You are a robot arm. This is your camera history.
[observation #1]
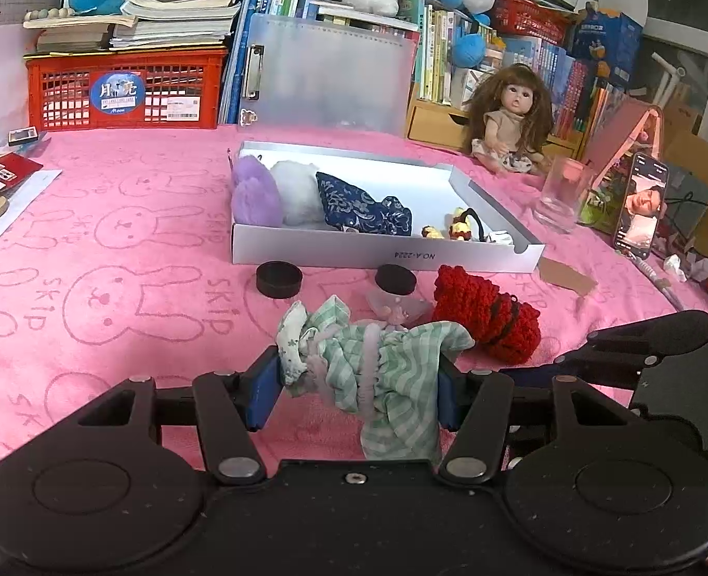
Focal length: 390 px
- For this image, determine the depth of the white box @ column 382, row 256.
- 32.0 centimeters
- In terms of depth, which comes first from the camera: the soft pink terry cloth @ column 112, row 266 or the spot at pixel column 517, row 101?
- the soft pink terry cloth @ column 112, row 266
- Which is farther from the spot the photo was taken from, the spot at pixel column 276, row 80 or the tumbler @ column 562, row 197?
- the spot at pixel column 276, row 80
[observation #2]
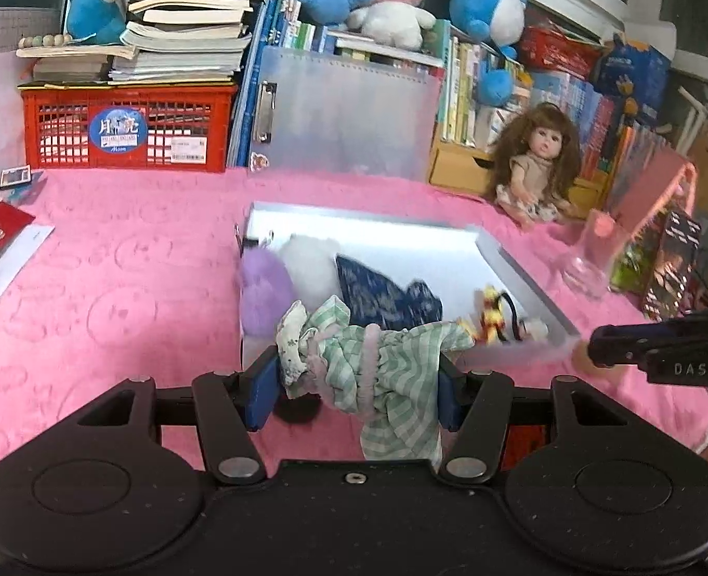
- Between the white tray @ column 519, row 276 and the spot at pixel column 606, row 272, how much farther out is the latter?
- 6.5 centimeters
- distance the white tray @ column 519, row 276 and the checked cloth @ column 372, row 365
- 34.3 centimeters
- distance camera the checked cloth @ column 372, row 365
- 13.5 centimeters
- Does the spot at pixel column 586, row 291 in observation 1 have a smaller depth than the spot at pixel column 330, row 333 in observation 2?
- no
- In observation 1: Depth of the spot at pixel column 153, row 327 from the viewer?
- 22.4 centimeters
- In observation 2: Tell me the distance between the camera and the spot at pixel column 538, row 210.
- 69.2 centimeters
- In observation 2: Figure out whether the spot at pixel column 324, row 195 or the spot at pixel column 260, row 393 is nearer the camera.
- the spot at pixel column 260, row 393
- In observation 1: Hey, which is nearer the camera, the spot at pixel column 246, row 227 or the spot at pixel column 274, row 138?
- the spot at pixel column 246, row 227
